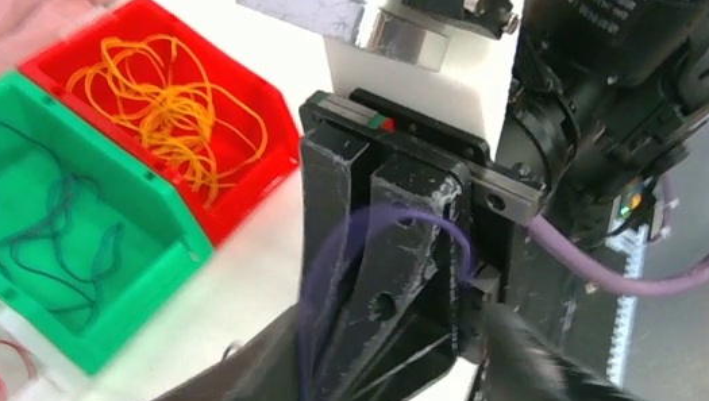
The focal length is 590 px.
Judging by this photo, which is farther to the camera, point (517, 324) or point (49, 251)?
point (49, 251)

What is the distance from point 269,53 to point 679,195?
48.8 centimetres

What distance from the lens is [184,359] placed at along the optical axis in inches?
16.96

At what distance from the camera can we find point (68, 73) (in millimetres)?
454

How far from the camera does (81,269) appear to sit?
0.442 metres

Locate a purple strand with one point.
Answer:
[308, 331]

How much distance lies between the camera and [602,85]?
0.206m

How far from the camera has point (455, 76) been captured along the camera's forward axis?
0.149 metres

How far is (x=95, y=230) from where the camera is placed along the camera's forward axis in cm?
45.9

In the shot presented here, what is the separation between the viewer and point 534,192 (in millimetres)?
158

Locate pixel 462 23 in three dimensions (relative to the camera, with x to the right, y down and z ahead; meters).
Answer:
(0.025, -0.040, 0.135)

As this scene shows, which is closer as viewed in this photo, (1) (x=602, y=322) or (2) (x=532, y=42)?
(2) (x=532, y=42)

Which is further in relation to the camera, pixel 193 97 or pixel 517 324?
pixel 193 97

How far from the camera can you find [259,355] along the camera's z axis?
0.340 ft

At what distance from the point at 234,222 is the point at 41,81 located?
16.2 cm

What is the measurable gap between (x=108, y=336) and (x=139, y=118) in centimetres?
17.9

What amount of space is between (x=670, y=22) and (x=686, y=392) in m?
0.476

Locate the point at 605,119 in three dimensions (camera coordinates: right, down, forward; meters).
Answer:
(0.114, -0.037, 0.258)
